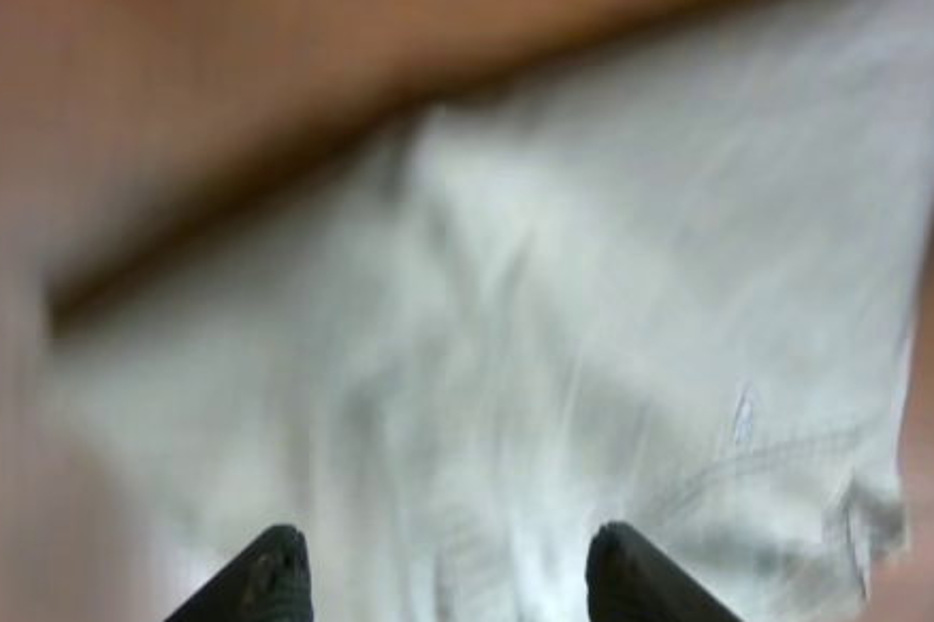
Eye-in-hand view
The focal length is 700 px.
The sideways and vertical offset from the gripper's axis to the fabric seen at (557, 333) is 1.5 inches right and 1.6 inches down.
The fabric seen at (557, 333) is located 6.1 inches from the end effector's fingertips.
